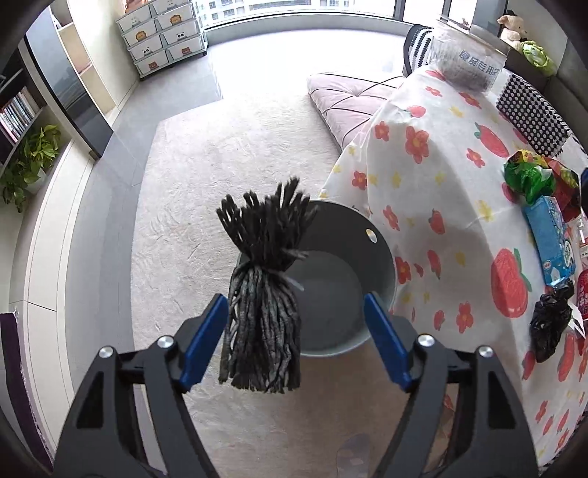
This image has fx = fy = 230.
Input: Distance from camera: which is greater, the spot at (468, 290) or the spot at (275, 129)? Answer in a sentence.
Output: The spot at (275, 129) lies farther out.
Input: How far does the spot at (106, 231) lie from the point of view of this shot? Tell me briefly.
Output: Approximately 68.5 cm.
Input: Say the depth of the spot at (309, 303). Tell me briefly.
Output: Looks like 51.2 cm.
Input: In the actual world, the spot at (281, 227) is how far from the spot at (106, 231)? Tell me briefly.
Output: Estimated: 93.5 cm.
